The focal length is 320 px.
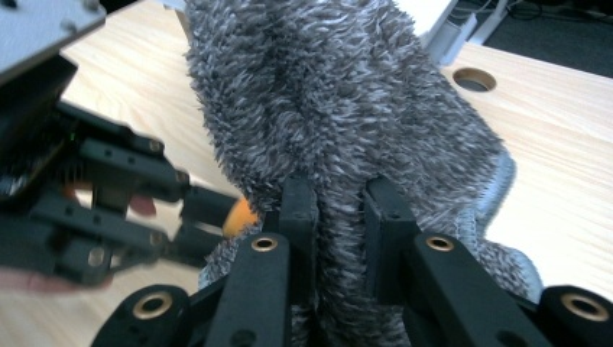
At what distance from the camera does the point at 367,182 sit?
0.090 meters

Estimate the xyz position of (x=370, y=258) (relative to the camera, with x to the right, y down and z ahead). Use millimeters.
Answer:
(17, 22, 81)

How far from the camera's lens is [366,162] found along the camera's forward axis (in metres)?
0.090

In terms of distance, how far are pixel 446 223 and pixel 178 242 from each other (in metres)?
0.109

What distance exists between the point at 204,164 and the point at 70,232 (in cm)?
18.8

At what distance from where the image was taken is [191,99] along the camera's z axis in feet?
1.215

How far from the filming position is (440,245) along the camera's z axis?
70mm

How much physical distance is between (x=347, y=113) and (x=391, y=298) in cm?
5.0

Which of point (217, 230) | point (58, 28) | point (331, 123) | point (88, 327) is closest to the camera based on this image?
point (331, 123)

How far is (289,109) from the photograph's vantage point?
0.315ft

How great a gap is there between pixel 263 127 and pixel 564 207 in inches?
11.46

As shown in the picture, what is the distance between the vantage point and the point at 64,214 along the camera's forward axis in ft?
0.396

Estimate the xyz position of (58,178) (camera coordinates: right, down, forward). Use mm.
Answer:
(-112, 2, 141)

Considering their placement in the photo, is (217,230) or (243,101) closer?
(243,101)

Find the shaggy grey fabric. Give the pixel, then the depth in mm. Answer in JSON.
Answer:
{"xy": [340, 93], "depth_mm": 88}

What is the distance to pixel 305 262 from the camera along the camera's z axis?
0.249 feet

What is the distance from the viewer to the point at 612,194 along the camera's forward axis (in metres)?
0.272

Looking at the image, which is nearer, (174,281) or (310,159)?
(310,159)
